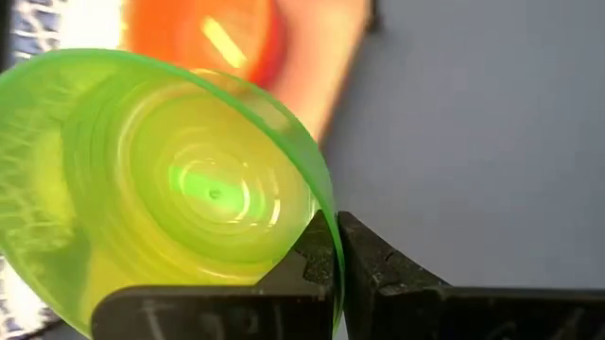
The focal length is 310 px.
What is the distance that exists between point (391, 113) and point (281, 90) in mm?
94

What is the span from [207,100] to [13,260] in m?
0.09

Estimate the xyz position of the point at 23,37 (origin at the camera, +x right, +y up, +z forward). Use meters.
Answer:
(-0.400, 0.192, 0.428)

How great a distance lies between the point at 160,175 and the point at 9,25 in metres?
0.52

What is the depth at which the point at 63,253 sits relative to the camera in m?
0.12

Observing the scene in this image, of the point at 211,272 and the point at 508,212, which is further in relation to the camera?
the point at 508,212

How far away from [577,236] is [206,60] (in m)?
0.29

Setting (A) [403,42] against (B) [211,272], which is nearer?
(B) [211,272]

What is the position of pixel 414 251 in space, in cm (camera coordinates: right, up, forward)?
(9.1, -6.6, 25.0)

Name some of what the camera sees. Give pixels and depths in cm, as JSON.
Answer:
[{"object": "bowl", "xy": [170, 189], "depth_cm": 13.1}]

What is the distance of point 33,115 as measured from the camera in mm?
106

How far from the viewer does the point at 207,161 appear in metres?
0.12

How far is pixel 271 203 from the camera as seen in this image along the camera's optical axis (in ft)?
0.41

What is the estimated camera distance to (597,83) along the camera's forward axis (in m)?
0.20

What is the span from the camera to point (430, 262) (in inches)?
9.67

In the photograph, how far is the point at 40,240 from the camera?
0.391 ft

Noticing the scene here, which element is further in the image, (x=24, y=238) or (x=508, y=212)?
(x=508, y=212)

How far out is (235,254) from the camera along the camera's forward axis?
5.34 inches
